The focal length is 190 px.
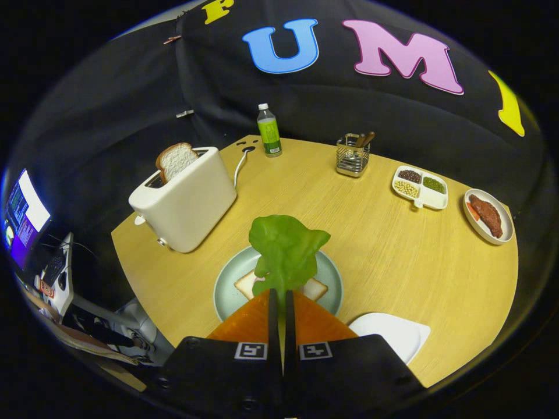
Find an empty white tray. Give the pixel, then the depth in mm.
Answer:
(395,335), 175 mm

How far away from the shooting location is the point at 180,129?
0.867 meters

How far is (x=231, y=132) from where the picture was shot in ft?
3.048

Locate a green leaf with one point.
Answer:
[286,250]

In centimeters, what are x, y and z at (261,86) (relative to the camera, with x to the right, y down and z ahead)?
(-7.8, -57.7, 62.0)

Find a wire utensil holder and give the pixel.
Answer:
(353,155)

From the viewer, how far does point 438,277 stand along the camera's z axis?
0.225m

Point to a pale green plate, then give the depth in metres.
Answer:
[225,291], 0.281 metres

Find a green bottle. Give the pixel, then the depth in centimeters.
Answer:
(269,131), 56.4 centimeters

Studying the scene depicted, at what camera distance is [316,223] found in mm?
388

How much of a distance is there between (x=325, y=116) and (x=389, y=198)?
1.361 feet

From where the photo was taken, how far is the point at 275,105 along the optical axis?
26.16 inches

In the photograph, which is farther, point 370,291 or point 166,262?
point 166,262

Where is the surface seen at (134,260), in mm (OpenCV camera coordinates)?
(-392, 150, 385)

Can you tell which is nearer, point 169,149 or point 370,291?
point 370,291

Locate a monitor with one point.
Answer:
(25, 212)

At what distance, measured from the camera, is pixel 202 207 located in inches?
14.69

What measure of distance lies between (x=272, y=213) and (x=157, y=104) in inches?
37.14

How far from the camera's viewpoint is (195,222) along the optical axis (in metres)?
0.365

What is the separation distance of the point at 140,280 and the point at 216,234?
0.245m

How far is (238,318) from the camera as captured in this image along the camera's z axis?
0.314ft

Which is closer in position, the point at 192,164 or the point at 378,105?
the point at 192,164

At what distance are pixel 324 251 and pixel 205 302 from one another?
9.64 inches
